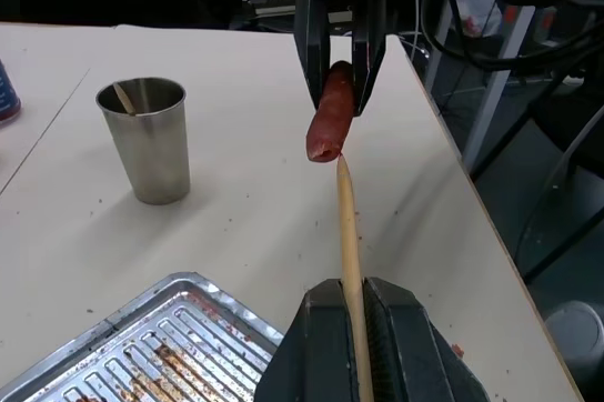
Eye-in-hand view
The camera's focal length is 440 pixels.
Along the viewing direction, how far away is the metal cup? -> 32.4 cm.
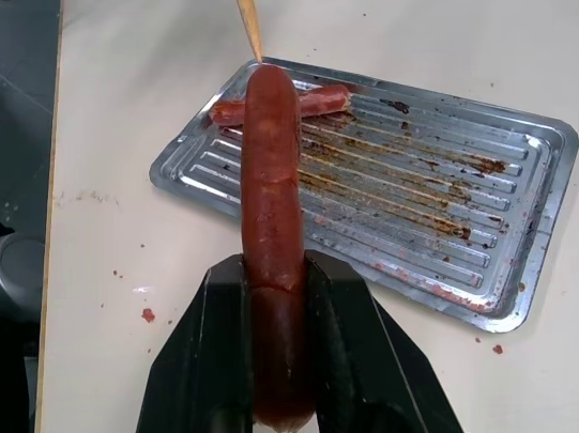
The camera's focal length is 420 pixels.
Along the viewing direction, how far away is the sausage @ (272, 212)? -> 9.0 cm.
